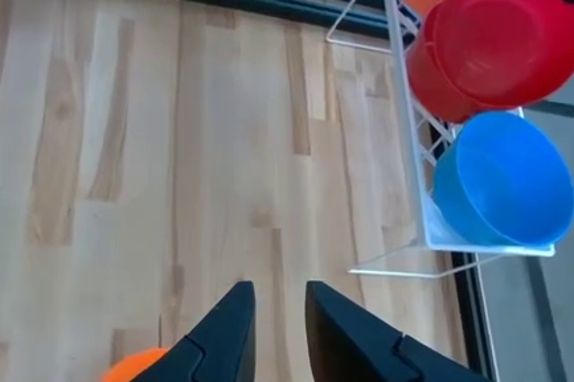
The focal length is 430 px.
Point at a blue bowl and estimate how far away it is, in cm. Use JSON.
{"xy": [503, 179], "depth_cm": 39.7}
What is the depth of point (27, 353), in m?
0.385
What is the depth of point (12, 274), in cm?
40.1
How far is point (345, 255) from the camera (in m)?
0.504
